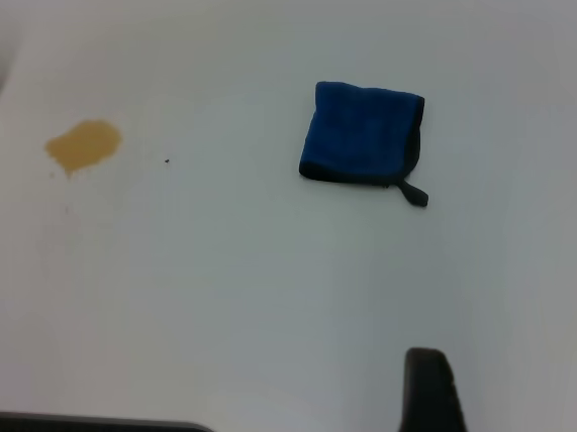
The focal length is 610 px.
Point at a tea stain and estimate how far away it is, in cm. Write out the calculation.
Position in the image: (84, 143)
Opposite edges: (56, 162), (115, 127)
Span in pixels = sqrt((115 - 56)^2 + (162 - 127)^2) = 69 px
Real span ≈ 6.5 cm
Distance from the camera = focal length * real span / span in pixels = 610 * 6.5 / 69 = 57.5 cm
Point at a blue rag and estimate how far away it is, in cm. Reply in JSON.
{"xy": [363, 133], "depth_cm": 59.0}
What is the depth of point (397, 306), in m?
0.508
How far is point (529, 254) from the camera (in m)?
0.531
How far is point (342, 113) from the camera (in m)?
0.603
